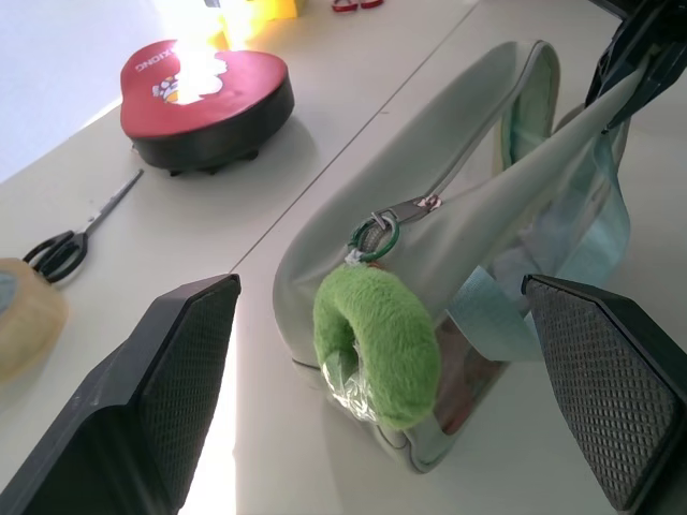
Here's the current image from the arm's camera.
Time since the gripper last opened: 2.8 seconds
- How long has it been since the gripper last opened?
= 2.8 seconds
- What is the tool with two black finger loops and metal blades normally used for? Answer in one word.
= Cutting
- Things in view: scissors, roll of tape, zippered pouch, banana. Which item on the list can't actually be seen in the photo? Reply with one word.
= Banana
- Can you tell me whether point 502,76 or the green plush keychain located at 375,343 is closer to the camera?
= green plush keychain located at 375,343
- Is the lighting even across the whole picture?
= No, a bright glare washes out parts of the table and the top of the red object.
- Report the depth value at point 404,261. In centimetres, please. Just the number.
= 14.7
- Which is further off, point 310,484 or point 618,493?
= point 310,484
